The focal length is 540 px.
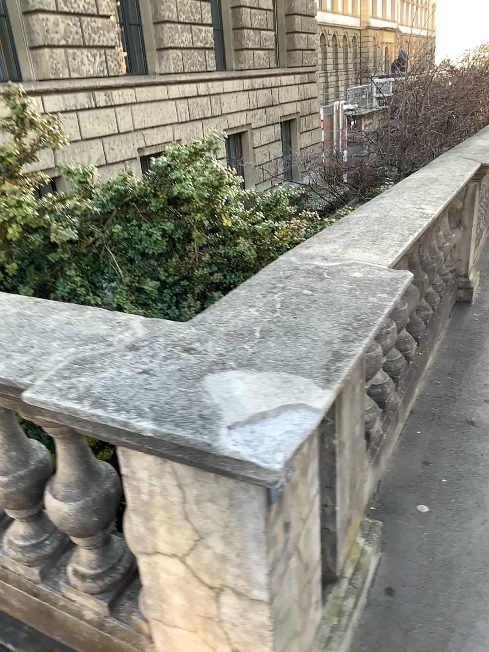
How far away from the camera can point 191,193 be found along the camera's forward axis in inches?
104

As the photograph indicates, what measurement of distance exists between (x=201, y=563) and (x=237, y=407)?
0.47 m

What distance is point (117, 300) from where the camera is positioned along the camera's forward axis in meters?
2.74

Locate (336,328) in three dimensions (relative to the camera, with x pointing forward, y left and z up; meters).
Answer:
(1.16, -0.20, -0.02)

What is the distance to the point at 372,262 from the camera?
1599 mm

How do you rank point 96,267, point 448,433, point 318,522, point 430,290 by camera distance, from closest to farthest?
1. point 318,522
2. point 448,433
3. point 96,267
4. point 430,290

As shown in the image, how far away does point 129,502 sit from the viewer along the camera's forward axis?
121cm

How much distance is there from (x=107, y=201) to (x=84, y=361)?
189cm

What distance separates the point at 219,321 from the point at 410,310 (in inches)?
79.8

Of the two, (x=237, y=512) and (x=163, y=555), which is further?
(x=163, y=555)

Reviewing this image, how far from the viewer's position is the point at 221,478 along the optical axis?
3.35ft

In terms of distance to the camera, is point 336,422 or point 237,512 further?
point 336,422

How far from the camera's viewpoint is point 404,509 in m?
2.14

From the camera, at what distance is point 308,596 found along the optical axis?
133 cm

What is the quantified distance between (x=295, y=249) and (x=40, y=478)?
1036mm

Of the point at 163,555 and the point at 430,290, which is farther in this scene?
the point at 430,290

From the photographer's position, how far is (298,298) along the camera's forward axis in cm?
133

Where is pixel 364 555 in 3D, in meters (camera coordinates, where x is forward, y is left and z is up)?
(1.75, -0.39, -0.77)

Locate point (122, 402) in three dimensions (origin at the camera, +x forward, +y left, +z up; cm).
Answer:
(95, 21, -15)

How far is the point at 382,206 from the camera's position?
2359 millimetres

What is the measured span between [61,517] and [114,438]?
57cm

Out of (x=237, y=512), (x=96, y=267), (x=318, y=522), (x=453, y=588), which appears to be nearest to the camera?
(x=237, y=512)

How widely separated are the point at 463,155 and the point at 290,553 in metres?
3.34
